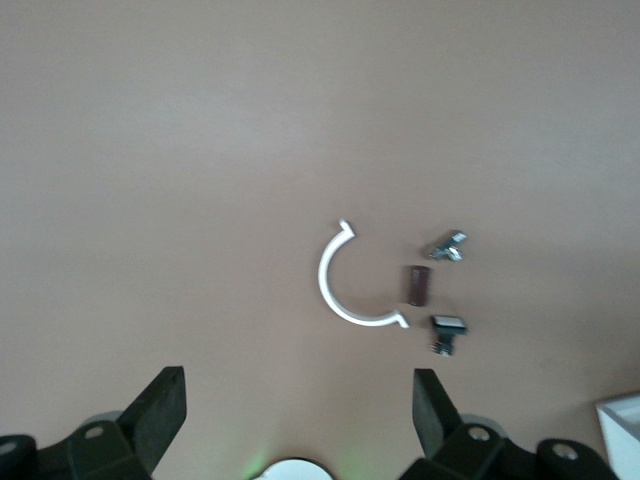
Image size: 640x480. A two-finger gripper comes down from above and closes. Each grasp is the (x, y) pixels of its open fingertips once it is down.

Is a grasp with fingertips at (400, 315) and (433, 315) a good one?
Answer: No

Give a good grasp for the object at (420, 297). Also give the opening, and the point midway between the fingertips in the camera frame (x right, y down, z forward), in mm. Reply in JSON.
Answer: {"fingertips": [[403, 283], [433, 286]], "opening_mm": 47, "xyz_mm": [152, 65, 621]}

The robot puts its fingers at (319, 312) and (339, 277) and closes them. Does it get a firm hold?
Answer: Yes

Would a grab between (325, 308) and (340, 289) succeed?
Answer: Yes

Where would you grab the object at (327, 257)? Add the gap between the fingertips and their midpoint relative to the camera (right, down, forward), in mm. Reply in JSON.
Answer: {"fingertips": [[321, 301], [339, 292]], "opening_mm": 34, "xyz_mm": [12, 86, 634]}

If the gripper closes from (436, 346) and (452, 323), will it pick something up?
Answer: No

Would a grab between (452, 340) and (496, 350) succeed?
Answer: No

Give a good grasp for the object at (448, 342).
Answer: [[430, 333], [458, 336]]

